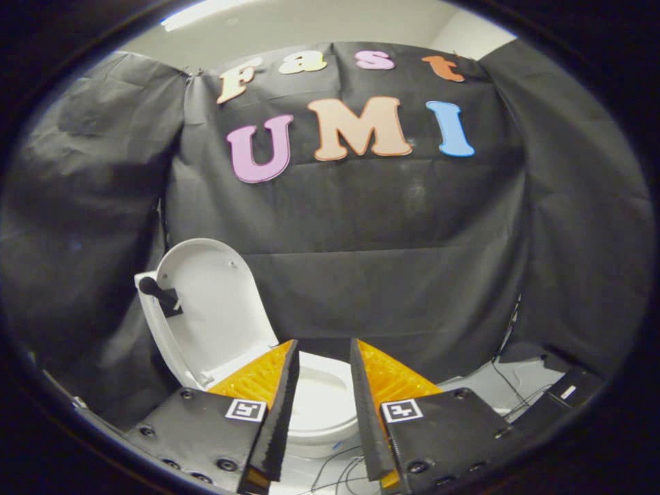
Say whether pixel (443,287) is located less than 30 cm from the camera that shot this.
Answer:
no
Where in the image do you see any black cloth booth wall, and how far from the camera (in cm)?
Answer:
(368,241), 75.2 cm
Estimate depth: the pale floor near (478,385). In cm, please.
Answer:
roughly 52.4 cm
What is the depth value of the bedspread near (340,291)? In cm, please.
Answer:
no bedspread in this image
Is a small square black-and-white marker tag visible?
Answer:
yes
